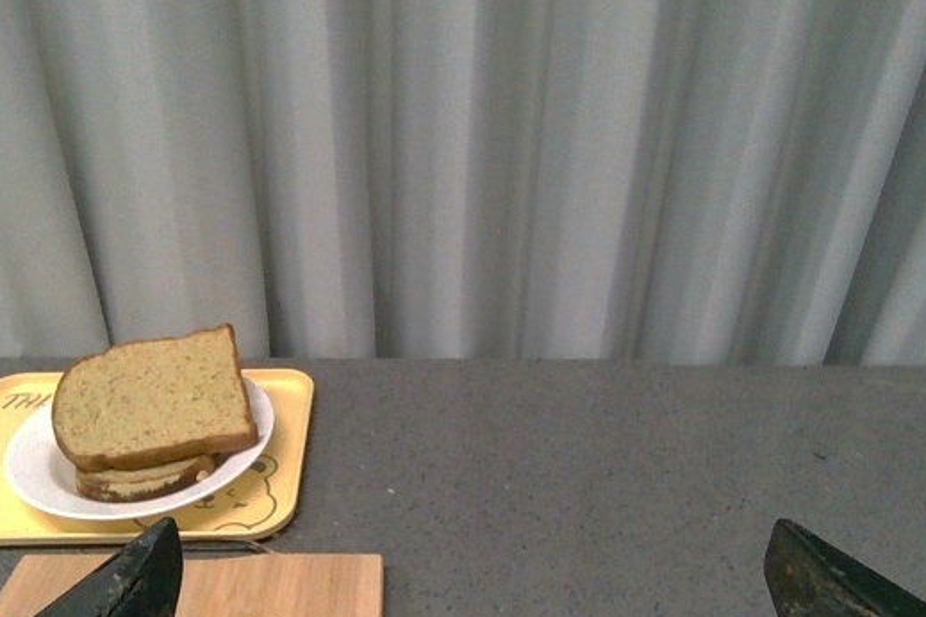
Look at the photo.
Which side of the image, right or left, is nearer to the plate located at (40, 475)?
left
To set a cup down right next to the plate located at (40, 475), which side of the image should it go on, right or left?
left
